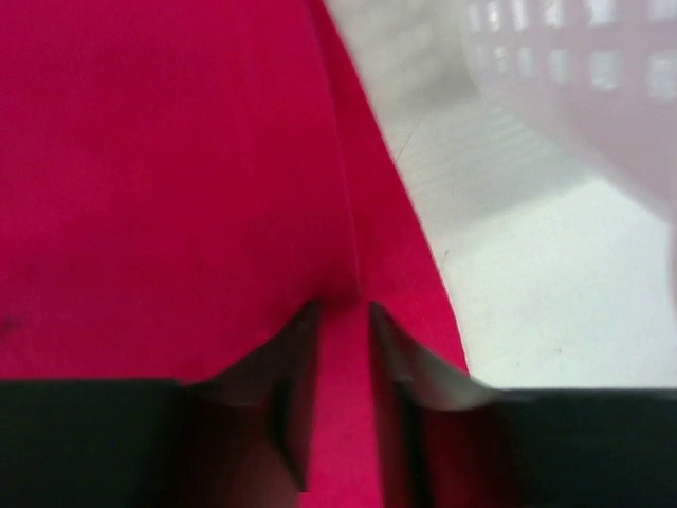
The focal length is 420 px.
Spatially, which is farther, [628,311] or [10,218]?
[628,311]

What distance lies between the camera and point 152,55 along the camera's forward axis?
111 millimetres

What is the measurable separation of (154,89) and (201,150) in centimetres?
2.0

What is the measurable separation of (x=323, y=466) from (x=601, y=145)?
6.46 inches

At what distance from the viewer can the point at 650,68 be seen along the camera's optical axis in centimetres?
6.1

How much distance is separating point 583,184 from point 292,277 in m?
0.132

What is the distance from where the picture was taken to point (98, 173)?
120 millimetres

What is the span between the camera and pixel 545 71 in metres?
0.087

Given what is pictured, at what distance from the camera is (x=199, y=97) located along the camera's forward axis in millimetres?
119

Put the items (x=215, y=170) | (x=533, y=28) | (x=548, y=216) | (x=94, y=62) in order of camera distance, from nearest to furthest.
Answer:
1. (x=533, y=28)
2. (x=94, y=62)
3. (x=215, y=170)
4. (x=548, y=216)

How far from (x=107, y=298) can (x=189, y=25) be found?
87 millimetres

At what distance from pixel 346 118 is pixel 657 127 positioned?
0.088m

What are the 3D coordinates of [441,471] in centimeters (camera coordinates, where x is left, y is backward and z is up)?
(-1.3, -5.6, -2.9)

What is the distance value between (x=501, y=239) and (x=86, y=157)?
153 mm

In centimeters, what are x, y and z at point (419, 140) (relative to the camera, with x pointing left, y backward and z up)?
(-2.6, -14.7, 4.3)

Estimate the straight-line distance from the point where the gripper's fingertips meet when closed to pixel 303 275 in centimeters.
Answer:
1.9

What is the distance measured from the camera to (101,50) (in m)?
0.108

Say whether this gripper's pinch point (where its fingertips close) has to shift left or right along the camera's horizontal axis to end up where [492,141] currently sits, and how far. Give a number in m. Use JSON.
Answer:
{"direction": "right", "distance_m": 0.056}

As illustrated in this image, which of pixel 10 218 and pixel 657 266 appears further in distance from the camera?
pixel 657 266

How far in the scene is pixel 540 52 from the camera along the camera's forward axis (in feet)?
0.284

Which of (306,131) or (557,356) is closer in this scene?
(306,131)

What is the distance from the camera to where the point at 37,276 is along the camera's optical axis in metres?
0.126

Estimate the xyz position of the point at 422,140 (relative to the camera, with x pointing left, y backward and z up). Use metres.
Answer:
(-0.027, -0.147, 0.043)

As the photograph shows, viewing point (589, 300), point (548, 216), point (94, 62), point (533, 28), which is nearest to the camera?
point (533, 28)

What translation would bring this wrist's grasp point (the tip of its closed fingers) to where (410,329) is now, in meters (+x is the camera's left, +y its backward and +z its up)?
(-0.028, -0.025, -0.011)

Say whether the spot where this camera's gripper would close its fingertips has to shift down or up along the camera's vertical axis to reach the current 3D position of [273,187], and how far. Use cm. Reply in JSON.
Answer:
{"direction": "up", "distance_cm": 4.2}

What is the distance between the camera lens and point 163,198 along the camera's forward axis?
0.421 feet
